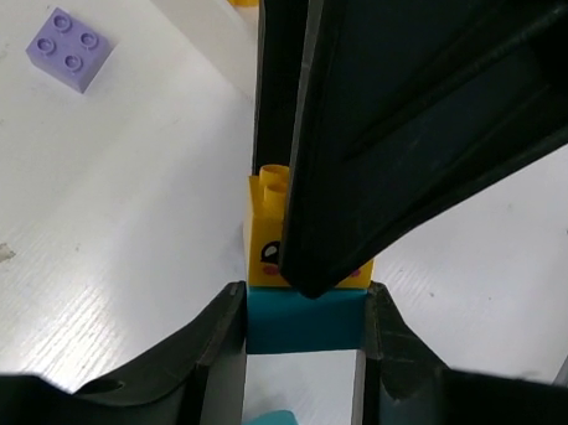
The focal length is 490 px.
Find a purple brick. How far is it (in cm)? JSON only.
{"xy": [67, 48], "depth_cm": 27.1}
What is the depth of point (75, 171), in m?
0.288
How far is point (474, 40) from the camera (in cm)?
9.6
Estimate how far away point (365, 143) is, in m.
0.102
